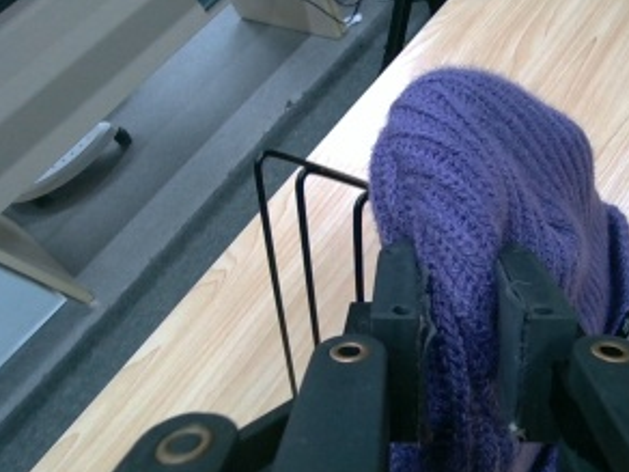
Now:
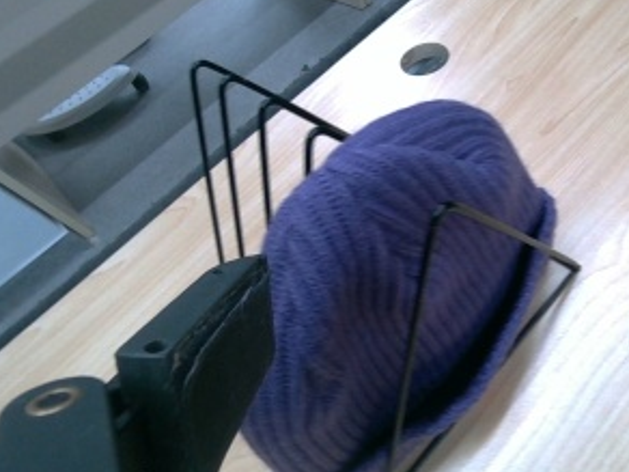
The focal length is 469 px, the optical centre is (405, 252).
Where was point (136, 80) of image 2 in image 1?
[118, 135]
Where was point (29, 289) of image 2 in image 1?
[32, 364]
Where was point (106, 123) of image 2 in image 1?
[92, 182]
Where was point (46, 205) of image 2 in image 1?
[42, 276]
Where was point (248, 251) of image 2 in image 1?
[295, 322]
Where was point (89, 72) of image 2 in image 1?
[73, 135]
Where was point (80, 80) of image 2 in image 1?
[65, 145]
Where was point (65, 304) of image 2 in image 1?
[102, 402]
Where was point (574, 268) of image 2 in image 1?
out of view
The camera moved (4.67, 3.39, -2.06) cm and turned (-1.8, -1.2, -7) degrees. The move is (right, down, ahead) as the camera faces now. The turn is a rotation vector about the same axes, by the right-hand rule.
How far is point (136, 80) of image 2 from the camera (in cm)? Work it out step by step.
Match in image 1: (118, 135)
Lens distortion: small
Without the rotation = (118, 135) rotated by (1.8, 1.2, 7) degrees = (146, 87)
Shift in x = 146 − 136 = 10 px
Pixels from centre = 146 − 405 = -259 px
Depth = (focal length × move right − pixels from centre × move ahead) / shift = (469 × 4.67 − (-259) × (-2.06)) / 10 = (2190.23 − 533.54) / 10 = 1656.69 / 10 = 165.7 cm
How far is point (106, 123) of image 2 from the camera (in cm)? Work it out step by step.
Match in image 1: (92, 182)
Lens distortion: small
Without the rotation = (92, 182) rotated by (1.8, 1.2, 7) degrees = (116, 131)
Shift in x = 116 − 106 = 10 px
Pixels from centre = 116 − 405 = -289 px
Depth = (focal length × move right − pixels from centre × move ahead) / shift = (469 × 4.67 − (-289) × (-2.06)) / 10 = (2190.23 − 595.34) / 10 = 1594.89 / 10 = 159.5 cm
